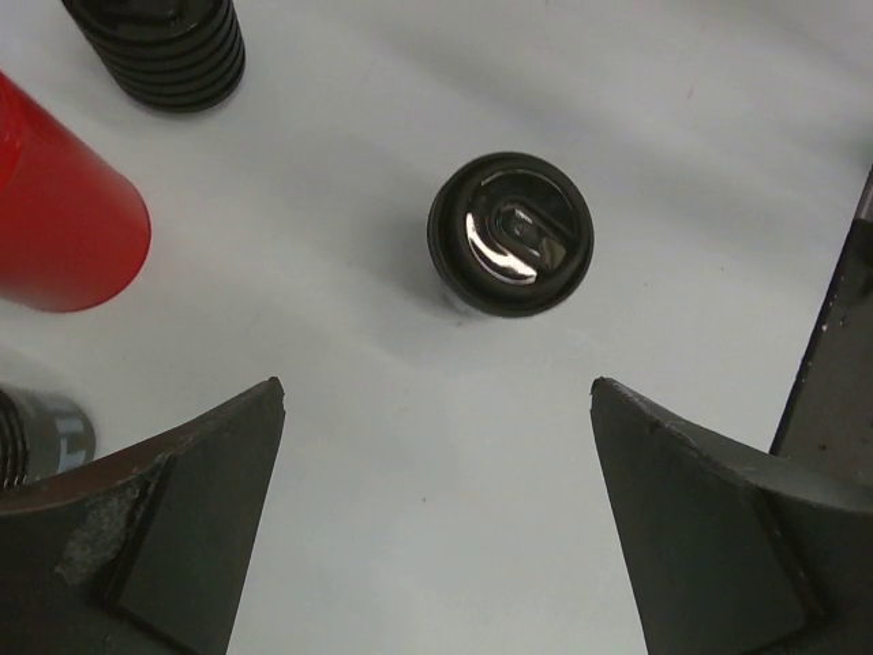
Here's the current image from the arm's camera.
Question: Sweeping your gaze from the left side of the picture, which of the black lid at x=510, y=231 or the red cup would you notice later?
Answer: the black lid

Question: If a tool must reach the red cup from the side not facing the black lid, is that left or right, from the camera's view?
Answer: left

